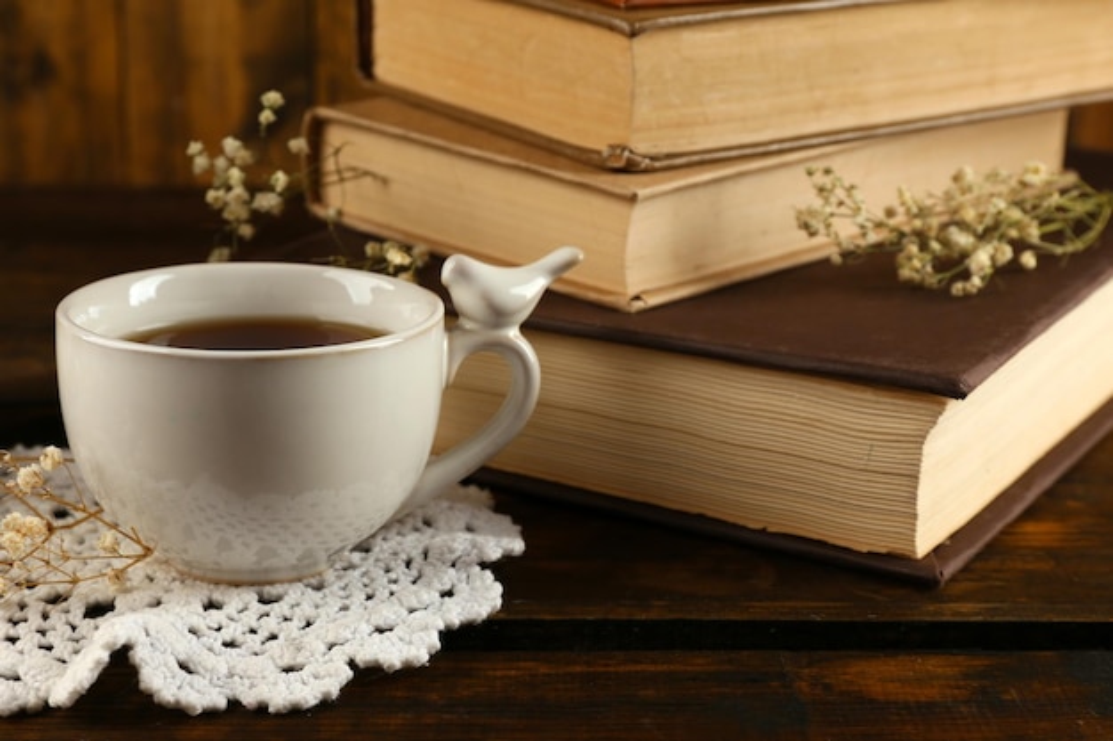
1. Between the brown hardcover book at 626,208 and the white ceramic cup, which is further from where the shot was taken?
the brown hardcover book
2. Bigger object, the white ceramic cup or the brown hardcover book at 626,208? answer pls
the brown hardcover book
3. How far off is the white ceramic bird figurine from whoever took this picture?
66.0 centimeters
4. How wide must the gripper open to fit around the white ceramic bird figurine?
1.7 centimeters
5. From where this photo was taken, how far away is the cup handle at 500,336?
66.6 centimeters
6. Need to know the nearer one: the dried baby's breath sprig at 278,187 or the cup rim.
the cup rim
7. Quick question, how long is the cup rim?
9.7 centimeters
